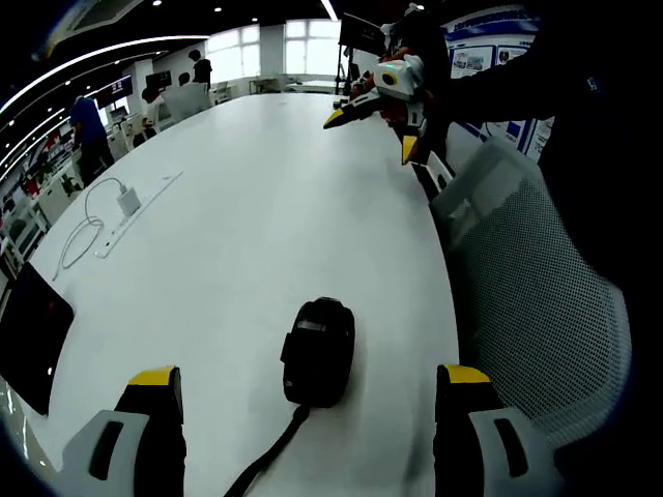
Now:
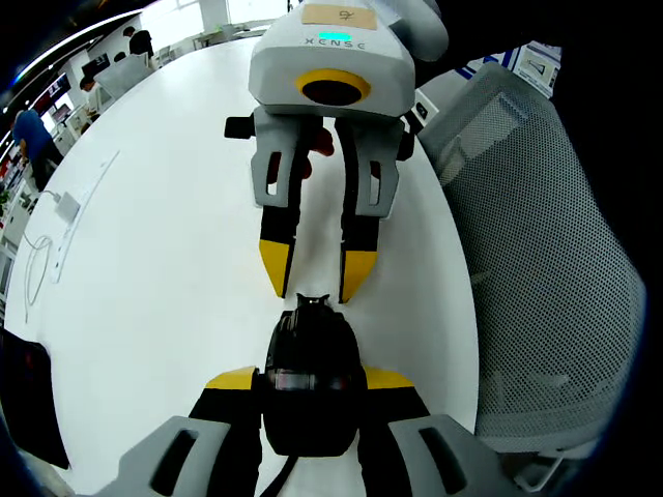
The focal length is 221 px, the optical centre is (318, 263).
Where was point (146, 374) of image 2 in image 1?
[174, 345]
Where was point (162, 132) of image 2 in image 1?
[220, 167]
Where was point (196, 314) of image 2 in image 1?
[233, 308]
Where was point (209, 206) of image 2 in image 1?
[257, 236]
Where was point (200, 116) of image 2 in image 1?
[254, 163]
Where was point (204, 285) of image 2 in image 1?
[244, 290]
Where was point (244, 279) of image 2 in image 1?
[276, 291]
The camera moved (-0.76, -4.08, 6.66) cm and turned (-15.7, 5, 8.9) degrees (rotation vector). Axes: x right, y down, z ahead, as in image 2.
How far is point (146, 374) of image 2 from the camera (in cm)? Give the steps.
Match in image 1: (174, 345)
Lens distortion: too large to triangulate
Estimated depth ≈ 14.0 cm
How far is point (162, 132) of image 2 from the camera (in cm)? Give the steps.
Match in image 1: (220, 167)
Lens distortion: too large to triangulate
Estimated depth ≈ 28.9 cm
